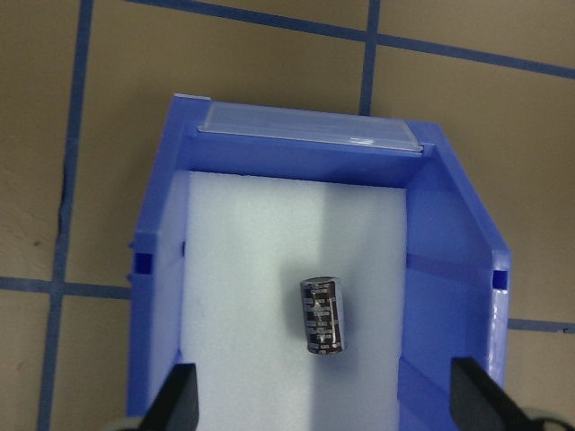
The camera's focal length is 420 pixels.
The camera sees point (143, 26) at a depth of 33.8 centimetres.
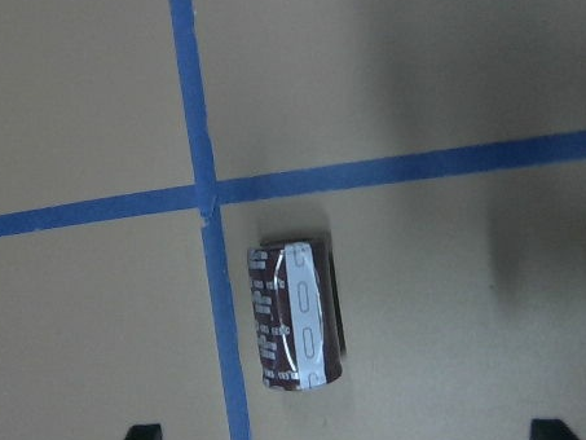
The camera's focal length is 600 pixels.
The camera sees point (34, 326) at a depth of 27.6 centimetres.
